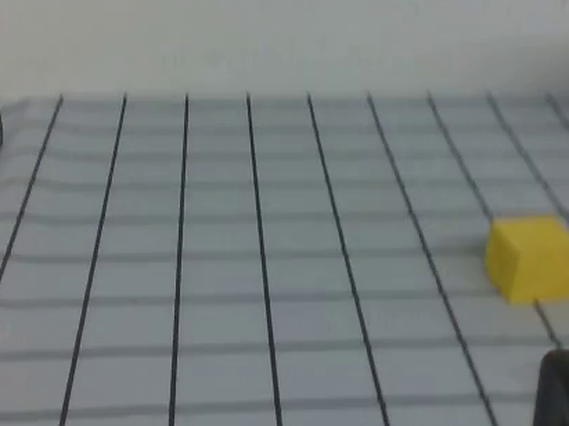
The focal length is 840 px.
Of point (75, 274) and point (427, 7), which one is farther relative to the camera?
point (427, 7)

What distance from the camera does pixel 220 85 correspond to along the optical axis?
724mm

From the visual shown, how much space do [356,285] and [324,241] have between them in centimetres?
5.0

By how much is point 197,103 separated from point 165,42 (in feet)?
0.187

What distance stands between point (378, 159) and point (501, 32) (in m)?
0.177

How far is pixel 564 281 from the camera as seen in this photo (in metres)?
0.481

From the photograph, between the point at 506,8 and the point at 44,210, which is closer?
the point at 44,210

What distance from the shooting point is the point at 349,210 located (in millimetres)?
570

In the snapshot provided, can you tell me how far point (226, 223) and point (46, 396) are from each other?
7.09 inches

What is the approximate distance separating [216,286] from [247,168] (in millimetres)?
150

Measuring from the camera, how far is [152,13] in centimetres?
68.4

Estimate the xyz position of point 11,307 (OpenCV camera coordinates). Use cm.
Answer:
(-15.1, 5.2, 47.0)

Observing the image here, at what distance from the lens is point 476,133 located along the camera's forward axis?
67.7 cm

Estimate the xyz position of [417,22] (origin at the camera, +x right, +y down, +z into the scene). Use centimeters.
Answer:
(11.1, -16.0, 70.3)

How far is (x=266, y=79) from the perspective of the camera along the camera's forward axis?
72.3cm

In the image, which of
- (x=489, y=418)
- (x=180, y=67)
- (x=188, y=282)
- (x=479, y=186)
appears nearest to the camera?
(x=489, y=418)

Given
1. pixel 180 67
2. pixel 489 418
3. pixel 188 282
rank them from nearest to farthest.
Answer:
pixel 489 418 → pixel 188 282 → pixel 180 67

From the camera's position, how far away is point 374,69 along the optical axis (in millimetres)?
724

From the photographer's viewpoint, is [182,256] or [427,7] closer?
[182,256]

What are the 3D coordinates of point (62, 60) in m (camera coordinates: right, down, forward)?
(-0.185, -0.128, 0.702)

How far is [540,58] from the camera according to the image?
729 mm

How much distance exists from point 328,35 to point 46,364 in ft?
1.275

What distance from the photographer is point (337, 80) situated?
72.8 cm
